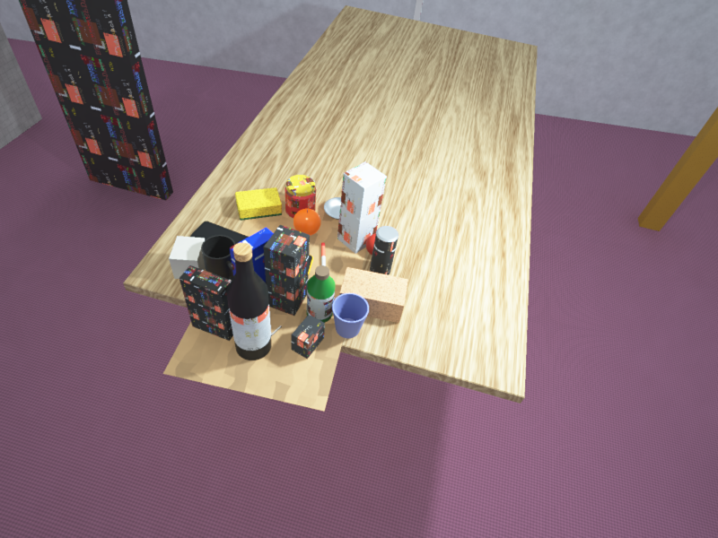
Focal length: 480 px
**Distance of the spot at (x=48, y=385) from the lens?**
Roughly 6.0 feet from the viewpoint.

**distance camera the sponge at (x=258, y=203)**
About 4.2 feet from the camera.

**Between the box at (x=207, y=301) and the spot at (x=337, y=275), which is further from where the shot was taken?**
I think the spot at (x=337, y=275).

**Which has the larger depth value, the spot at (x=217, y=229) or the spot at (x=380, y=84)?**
It's the spot at (x=380, y=84).

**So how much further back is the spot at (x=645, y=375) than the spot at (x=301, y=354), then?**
3.7 feet behind.

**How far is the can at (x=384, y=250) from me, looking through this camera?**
The can at (x=384, y=250) sits about 3.7 feet away.

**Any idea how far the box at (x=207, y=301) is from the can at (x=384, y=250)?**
The distance is about 1.4 feet.

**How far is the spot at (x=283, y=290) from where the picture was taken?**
Approximately 3.4 feet.

